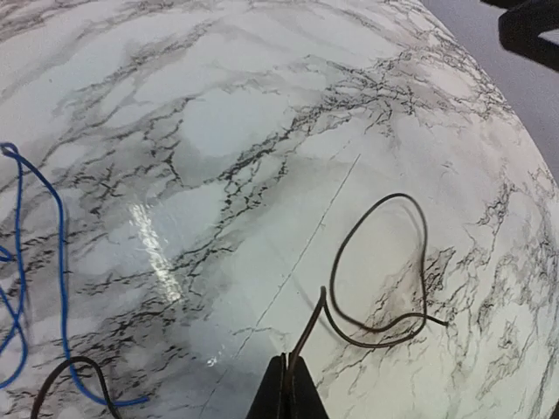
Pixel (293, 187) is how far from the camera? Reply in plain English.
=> 15 centimeters.
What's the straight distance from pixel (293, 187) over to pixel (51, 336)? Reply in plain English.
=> My estimate is 13 centimeters.
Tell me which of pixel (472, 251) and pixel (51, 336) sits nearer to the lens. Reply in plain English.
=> Pixel (51, 336) is nearer the lens.
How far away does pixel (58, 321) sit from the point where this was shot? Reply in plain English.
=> It's about 9 centimeters away.
